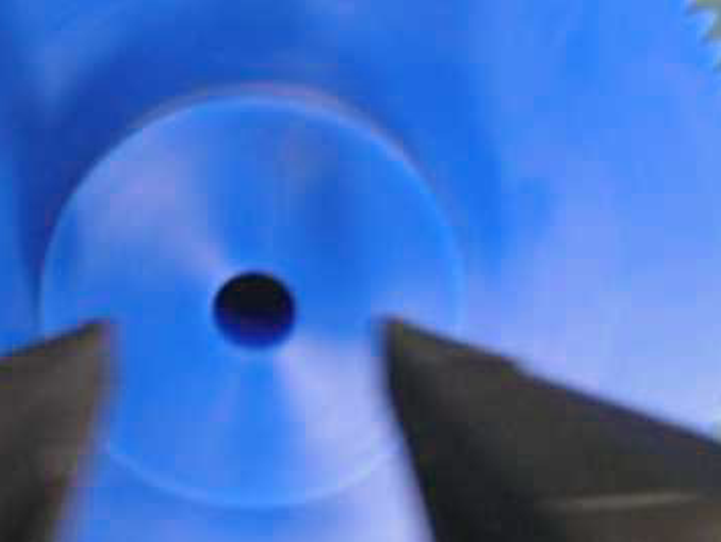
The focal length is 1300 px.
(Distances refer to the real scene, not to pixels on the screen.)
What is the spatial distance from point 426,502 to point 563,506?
0.049m

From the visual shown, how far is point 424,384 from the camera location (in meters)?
0.144

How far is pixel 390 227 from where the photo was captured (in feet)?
0.612

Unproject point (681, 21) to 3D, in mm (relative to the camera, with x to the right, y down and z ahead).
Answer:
(46, -36, 191)

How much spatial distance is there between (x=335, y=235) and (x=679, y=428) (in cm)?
7.8

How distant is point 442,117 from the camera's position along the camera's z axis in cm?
19.2

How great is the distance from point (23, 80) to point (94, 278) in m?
0.031

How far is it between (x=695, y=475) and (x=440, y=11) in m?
0.100

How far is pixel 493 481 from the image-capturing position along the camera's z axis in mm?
120

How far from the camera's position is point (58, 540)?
148 mm

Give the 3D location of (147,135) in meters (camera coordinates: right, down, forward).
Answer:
(-0.030, -0.019, 0.180)

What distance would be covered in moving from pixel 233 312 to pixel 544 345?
0.159 feet

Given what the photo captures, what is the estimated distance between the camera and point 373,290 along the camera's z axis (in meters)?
0.188

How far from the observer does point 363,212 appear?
7.31 inches

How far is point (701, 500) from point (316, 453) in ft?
0.323

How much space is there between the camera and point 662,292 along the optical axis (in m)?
0.201

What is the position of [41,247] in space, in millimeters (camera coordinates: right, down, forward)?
(-47, -4, 191)

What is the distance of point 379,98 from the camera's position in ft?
0.624
